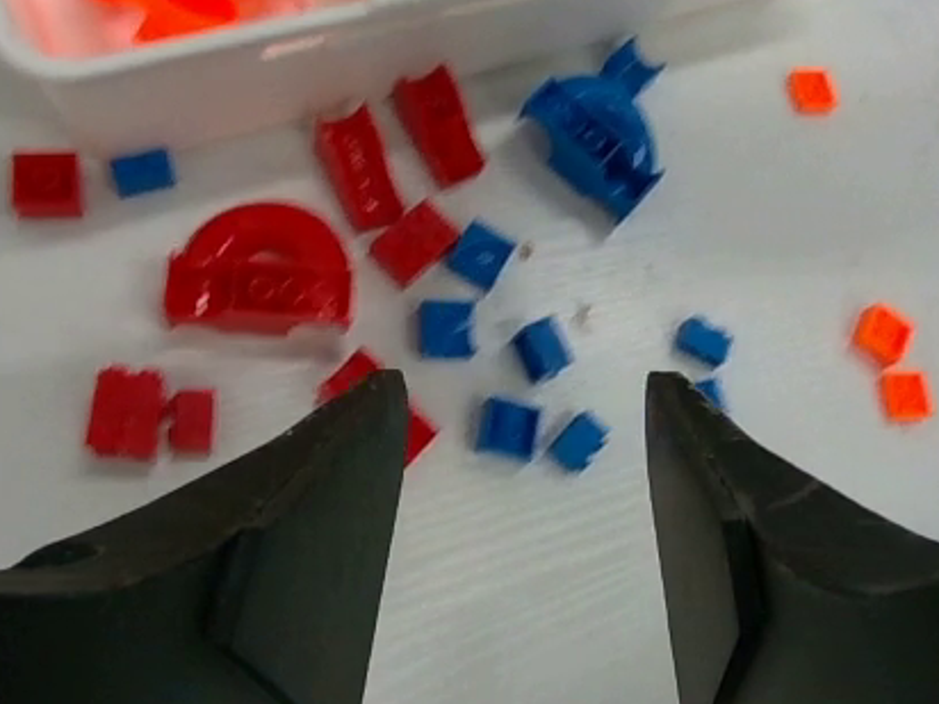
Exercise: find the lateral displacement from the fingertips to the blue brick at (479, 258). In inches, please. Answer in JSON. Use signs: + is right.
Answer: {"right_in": -0.9}
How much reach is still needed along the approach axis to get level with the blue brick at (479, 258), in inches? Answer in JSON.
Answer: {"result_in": 3.8}
